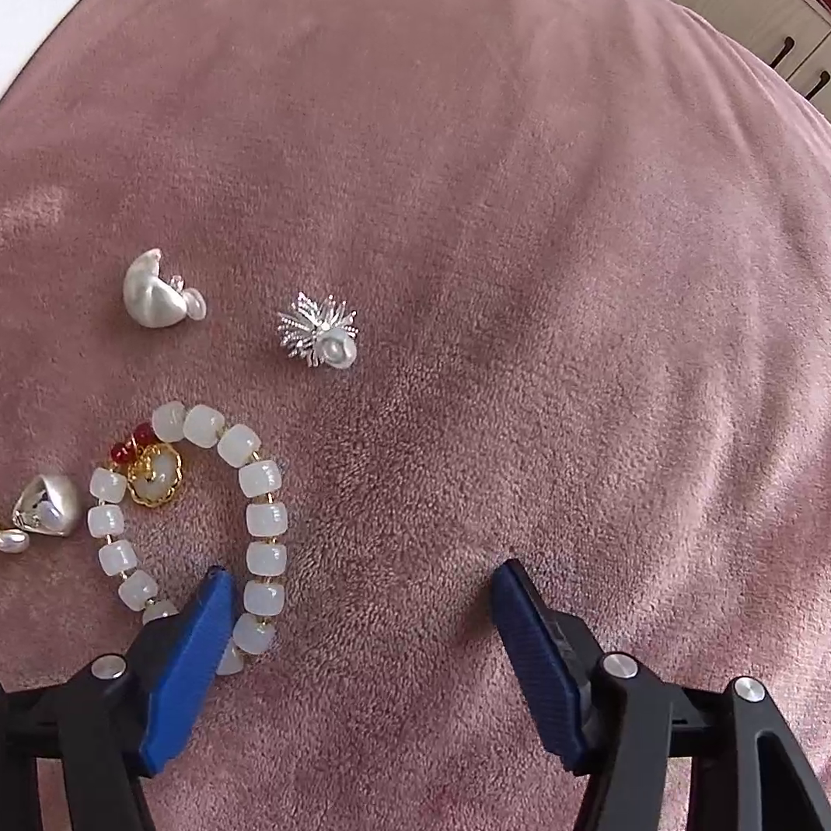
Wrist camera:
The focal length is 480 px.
Suppose a robot must pull the white shell earring at pixel (x=153, y=292), not push it, so it ends up further off-centre in the image. Which side of the white shell earring at pixel (x=153, y=292) should the gripper hold, left or right? -> left
Would a gripper nudging the gold flower charm straight to the image's closest side edge push it left or right? -> left
If the image is split into two equal columns numbered 0 and 1 from the left, which holds the gold flower charm, column 0 or column 1? -> column 0
Measured horizontally, which is nearer the right border of the photo: the silver spiky earring at pixel (x=320, y=329) or the silver shell earring at pixel (x=46, y=508)? -> the silver spiky earring
With a barrier placed midway between the silver spiky earring at pixel (x=320, y=329) and the white shell earring at pixel (x=153, y=292), which side of it in the image, right or left, would the arm reach to grab the white shell earring at pixel (x=153, y=292)? -> left
Scanning the photo from top to bottom, which of the silver spiky earring at pixel (x=320, y=329) or the gold flower charm would you reach first? -> the silver spiky earring
